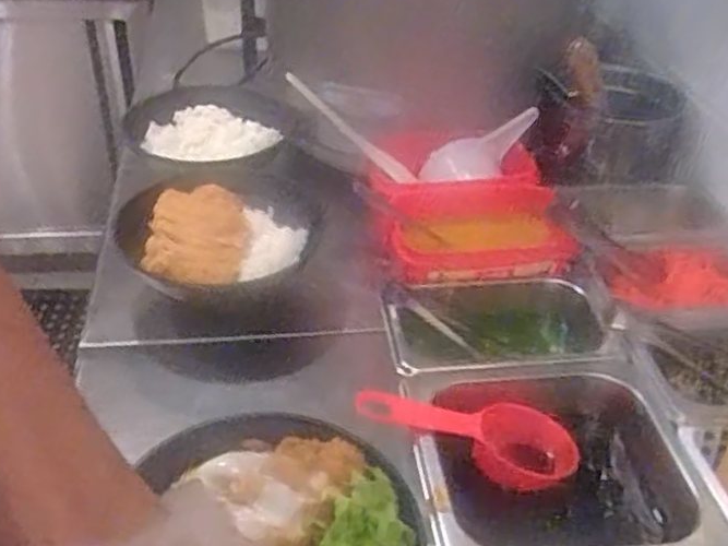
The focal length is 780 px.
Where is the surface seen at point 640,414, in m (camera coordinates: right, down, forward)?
(0.189, 0.097, 0.540)

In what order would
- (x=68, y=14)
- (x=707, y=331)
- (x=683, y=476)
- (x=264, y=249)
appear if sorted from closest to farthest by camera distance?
(x=683, y=476) < (x=707, y=331) < (x=264, y=249) < (x=68, y=14)

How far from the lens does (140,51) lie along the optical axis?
1.527 metres

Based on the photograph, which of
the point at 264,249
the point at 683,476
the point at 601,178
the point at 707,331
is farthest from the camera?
the point at 601,178

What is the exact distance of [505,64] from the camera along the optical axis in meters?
0.900

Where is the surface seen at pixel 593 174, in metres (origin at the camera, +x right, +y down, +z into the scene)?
(0.233, -0.100, 0.801)

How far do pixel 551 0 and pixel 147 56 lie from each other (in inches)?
37.43

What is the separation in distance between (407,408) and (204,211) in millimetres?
296

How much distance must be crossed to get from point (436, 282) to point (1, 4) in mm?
1245

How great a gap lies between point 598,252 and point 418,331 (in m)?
0.182

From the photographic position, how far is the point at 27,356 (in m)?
0.285

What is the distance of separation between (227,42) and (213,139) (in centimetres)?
33.7

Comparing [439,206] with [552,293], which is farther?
[439,206]

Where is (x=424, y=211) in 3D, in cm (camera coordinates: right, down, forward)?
(5.6, -5.8, 73.8)

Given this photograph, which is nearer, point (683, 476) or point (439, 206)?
point (683, 476)

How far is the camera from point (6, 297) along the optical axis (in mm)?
301

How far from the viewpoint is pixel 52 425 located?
269mm

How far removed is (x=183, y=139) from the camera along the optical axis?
88.8 centimetres

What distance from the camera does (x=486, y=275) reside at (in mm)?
660

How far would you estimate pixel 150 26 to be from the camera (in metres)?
1.499

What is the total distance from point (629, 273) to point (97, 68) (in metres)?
1.228

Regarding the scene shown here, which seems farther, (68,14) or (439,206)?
(68,14)

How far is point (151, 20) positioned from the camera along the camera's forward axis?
4.894ft
